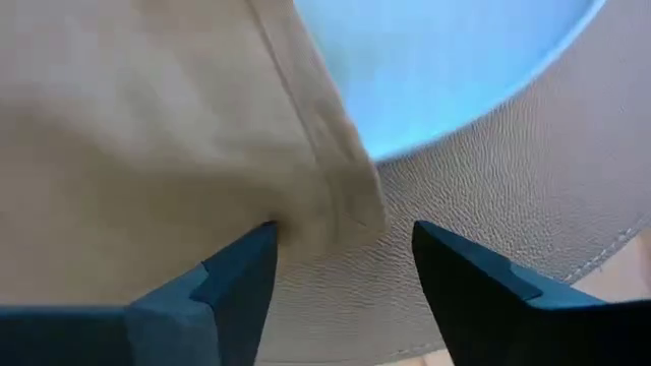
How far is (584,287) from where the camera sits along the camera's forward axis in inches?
4.72

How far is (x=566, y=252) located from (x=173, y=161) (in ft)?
0.463

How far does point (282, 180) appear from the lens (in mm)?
108

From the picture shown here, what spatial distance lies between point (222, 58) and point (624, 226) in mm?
154

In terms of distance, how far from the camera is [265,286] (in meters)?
0.090

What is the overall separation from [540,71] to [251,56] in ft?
0.317

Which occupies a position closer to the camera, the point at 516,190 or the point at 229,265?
the point at 229,265

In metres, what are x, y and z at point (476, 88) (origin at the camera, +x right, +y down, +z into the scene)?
(0.050, -0.031, 0.109)

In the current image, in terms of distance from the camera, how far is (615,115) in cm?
11.9

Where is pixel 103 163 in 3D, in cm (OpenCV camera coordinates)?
(-7.2, -0.7, 10.7)

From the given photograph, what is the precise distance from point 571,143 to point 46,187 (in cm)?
18.3

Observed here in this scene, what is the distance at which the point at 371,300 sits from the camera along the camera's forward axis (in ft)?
0.390

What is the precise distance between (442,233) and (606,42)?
0.322 feet

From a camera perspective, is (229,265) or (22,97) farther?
(22,97)

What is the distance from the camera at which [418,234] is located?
10.2cm

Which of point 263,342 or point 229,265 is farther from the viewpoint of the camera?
point 263,342

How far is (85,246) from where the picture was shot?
0.111m

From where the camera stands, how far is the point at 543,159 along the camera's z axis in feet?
0.390

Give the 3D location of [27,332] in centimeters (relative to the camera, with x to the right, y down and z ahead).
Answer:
(-3.1, 1.6, 3.4)

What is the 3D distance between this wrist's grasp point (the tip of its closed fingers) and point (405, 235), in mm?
21

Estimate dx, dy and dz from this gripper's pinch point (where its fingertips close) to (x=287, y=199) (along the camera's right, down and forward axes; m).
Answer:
(-0.023, -0.013, 0.001)

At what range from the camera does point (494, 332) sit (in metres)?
0.066

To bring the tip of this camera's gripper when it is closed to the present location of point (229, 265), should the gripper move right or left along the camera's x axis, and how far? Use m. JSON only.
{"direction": "left", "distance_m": 0.032}

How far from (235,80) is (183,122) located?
0.021 metres

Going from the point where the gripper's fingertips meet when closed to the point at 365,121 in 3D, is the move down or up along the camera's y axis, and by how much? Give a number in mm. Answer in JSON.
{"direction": "up", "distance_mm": 39}
